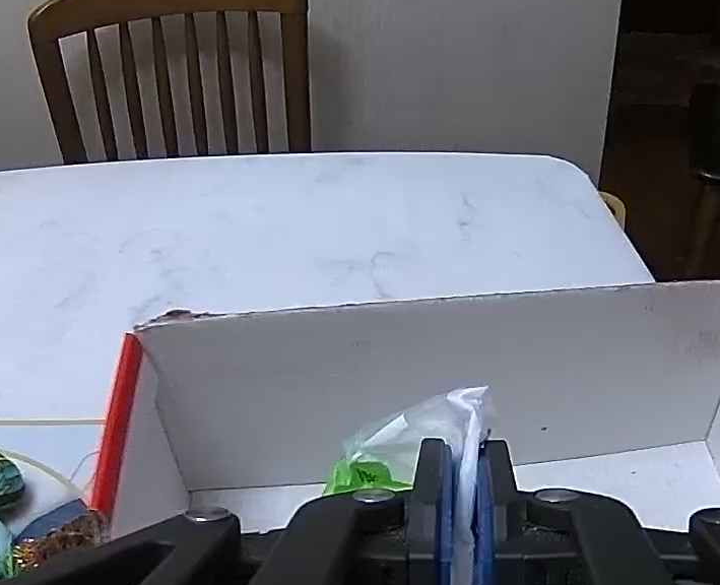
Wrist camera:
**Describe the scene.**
A black gripper with blue inner pads holds a crumpled, clear and green plastic packet over an open box with a white interior. The box sits on a pale table, and some shiny, colourful items lie to its left. A brown chair with a slatted back stands behind the table against a light wall.

**Say whether the spot at (688, 40) is located less than 2.1 metres from the camera that shot this. Reply YES or NO.**
NO

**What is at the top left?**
A wooden chair back

**depth check: the spot at (135, 66) vs the spot at (635, 350), which is farther**
spot at (135, 66)

**Straight-line distance, the wooden chair @ (170, 65) to the spot at (127, 373) (meters)? A rough figure will do. Just the number.**
1.01

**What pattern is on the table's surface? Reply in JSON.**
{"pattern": "grey marble-like veining on white"}

**Let me know the depth of the wooden chair @ (170, 65). (Unit: meters) A rough figure will do. Just the number.**
1.19

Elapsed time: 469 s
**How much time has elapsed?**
469 s

